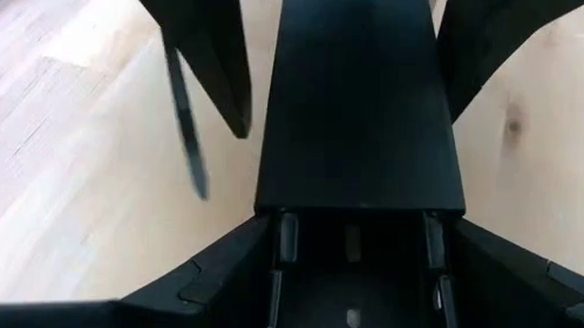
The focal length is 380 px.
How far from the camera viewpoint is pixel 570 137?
0.509ft

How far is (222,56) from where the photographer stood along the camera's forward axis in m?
0.117

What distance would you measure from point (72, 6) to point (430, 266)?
224mm

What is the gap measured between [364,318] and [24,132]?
0.537 ft

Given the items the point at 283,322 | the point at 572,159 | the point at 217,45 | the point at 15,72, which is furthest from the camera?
the point at 15,72

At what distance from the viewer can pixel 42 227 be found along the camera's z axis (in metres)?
0.149

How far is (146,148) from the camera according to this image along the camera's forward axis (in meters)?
0.165

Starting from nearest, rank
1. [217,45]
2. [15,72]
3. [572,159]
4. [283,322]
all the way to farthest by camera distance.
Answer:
[283,322], [217,45], [572,159], [15,72]

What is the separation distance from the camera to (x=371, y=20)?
0.116 metres

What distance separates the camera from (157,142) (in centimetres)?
16.6

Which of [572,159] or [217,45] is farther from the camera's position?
[572,159]

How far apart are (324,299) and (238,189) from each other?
0.073 meters

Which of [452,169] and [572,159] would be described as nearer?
[452,169]

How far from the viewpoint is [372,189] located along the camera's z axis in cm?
8.8

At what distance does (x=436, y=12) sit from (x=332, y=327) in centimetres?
17.9

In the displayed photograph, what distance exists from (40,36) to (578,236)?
26.1 cm

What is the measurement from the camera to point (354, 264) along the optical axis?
0.092 m

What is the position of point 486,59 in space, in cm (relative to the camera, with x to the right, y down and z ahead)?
(5.6, -3.1, 10.6)

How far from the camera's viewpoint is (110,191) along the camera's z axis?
15.5 centimetres

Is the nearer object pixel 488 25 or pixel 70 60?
pixel 488 25

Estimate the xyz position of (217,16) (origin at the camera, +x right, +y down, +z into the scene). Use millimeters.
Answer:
(-21, -42, 112)

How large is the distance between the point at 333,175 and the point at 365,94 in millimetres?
26

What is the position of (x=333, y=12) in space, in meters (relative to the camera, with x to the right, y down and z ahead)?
(0.013, -0.048, 0.119)
